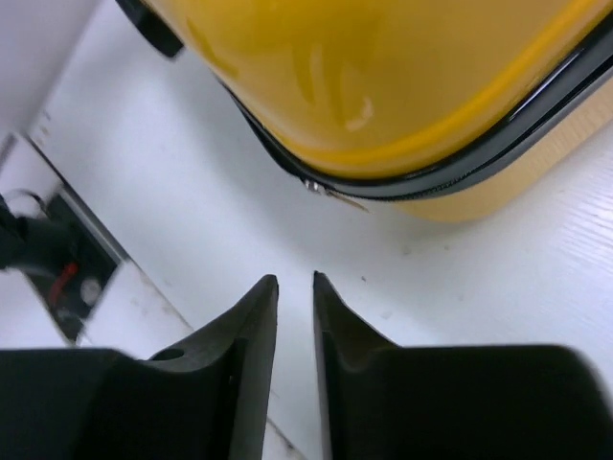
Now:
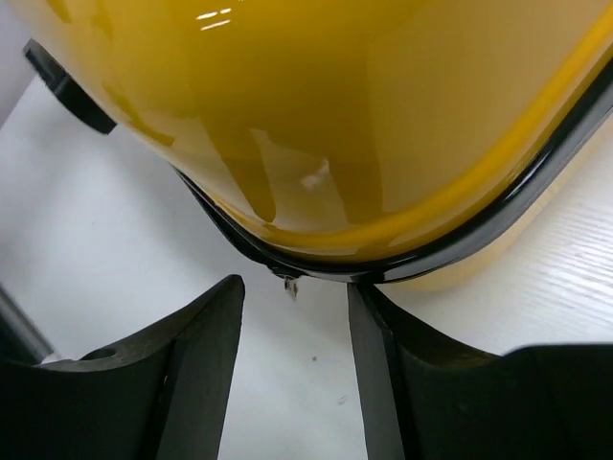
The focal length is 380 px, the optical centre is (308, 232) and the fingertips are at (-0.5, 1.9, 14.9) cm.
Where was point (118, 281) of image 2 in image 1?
[180, 198]
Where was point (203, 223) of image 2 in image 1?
[251, 148]
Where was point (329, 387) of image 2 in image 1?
[375, 303]
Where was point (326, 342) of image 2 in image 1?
[373, 264]
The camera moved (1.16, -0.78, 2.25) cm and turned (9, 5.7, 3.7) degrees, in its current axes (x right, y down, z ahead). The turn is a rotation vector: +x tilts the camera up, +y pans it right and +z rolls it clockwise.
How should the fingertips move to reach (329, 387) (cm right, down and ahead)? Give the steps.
Same point in image 1: (375, 303)
Lens distortion: small
Without the rotation = (375, 303) rotated by (-9, -5.7, -3.7) degrees = (345, 362)
Parallax in y = 362 - 387 = -25 px
Pixels from centre = 362 - 232 = 130 px
Depth = (focal length * move down - pixels from centre * move ahead) / parallax = (380 * (-0.78) - 130 * 2.25) / (-25) = (-296.4 - 292.5) / (-25) = -588.9 / (-25) = 23.6 cm
Right of the camera = (x - centre x) * depth / focal length = (329 - 308) * 23.6 / 380 = 1.3 cm
Down from the camera = (y - centre y) * depth / focal length = (387 - 232) * 23.6 / 380 = 9.6 cm
From the fingertips = (right, down, depth) - fingertips = (1.3, 9.6, 23.6) - (-0.5, 1.9, 14.9) = (1.8, 7.7, 8.7) cm
Between the fingers? no
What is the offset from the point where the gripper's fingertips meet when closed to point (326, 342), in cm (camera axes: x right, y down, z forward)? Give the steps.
Same point in image 1: (373, 264)
Lens distortion: small
Without the rotation = (373, 264) rotated by (-9, -5.7, -3.7) degrees = (340, 322)
Parallax in y = 322 - 342 = -20 px
Pixels from centre = 322 - 232 = 90 px
Depth = (focal length * move down - pixels from centre * move ahead) / parallax = (380 * (-0.78) - 90 * 2.25) / (-20) = (-296.4 - 202.5) / (-20) = -498.9 / (-20) = 24.9 cm
Right of the camera = (x - centre x) * depth / focal length = (326 - 308) * 24.9 / 380 = 1.2 cm
Down from the camera = (y - centre y) * depth / focal length = (342 - 232) * 24.9 / 380 = 7.2 cm
From the fingertips = (right, down, depth) - fingertips = (1.2, 7.2, 24.9) - (-0.5, 1.9, 14.9) = (1.7, 5.3, 10.0) cm
Between the fingers? no
